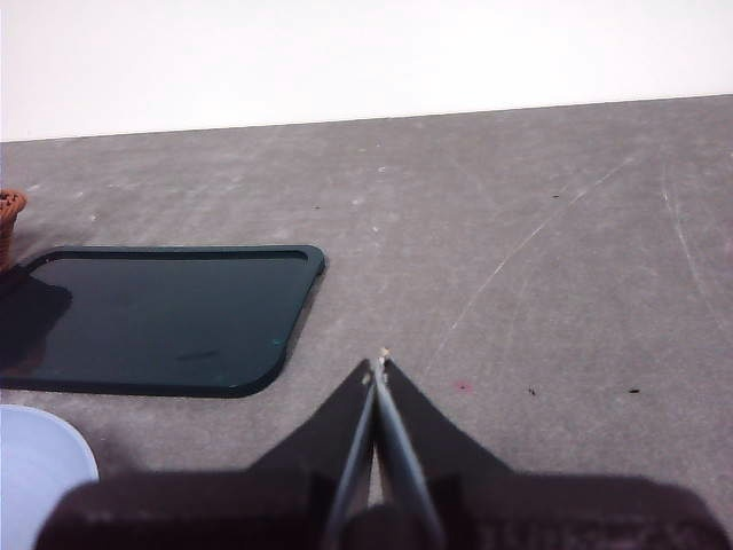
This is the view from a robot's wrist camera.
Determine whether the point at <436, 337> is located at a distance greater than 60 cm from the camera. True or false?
False.
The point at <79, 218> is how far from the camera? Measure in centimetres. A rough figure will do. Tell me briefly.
The camera is separated from the point at <79, 218> by 54 cm.
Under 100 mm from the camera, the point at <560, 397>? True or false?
False.
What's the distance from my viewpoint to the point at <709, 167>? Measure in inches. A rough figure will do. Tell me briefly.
Relative to the camera, the point at <709, 167> sits at a depth of 19 in.
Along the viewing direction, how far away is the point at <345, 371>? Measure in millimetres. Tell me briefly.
The estimated depth of the point at <345, 371> from the camera is 310 mm.
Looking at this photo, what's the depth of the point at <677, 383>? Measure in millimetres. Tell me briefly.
The point at <677, 383> lies at roughly 277 mm from the camera.
